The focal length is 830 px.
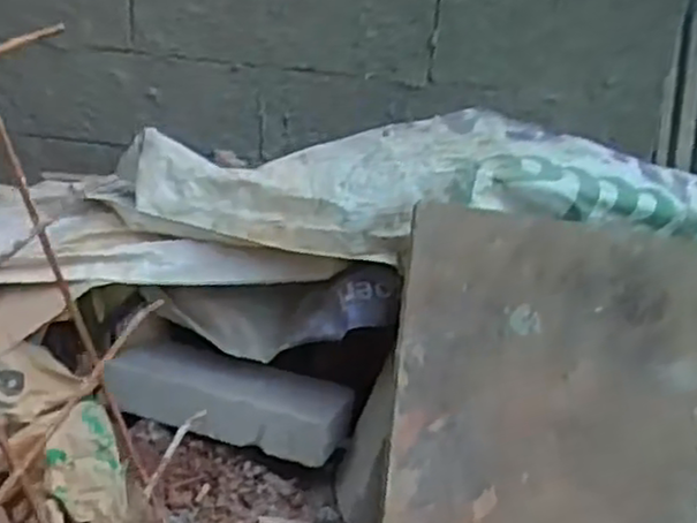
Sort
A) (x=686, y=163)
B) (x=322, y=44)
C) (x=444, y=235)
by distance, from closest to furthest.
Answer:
(x=444, y=235), (x=322, y=44), (x=686, y=163)

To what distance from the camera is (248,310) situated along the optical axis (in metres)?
1.163

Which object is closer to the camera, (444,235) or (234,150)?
(444,235)

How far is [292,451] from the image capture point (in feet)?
3.768

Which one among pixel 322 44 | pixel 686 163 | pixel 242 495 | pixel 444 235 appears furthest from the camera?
pixel 686 163

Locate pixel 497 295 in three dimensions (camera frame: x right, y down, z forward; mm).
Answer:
(184, 42, 1021)

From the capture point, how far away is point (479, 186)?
103.9 centimetres

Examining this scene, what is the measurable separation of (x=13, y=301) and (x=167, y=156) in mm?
281

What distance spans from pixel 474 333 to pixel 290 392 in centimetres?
29.1

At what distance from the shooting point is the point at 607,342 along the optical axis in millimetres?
1082

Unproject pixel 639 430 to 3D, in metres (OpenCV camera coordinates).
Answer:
(0.378, 0.219, 1.072)

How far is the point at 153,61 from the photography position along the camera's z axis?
1.605 meters

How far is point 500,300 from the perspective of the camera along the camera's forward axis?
40.20 inches

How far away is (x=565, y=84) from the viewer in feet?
4.928

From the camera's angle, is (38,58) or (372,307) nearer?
(372,307)

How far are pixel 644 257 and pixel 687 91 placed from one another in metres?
0.831

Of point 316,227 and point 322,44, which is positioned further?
point 322,44

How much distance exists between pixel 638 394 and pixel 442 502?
30.1 cm

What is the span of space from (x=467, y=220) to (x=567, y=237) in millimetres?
139

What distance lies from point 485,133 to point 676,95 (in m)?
0.794

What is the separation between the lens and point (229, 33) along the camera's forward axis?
5.151ft

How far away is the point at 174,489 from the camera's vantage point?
44.77 inches

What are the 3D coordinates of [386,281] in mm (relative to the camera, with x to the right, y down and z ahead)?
(51, 27, 1098)
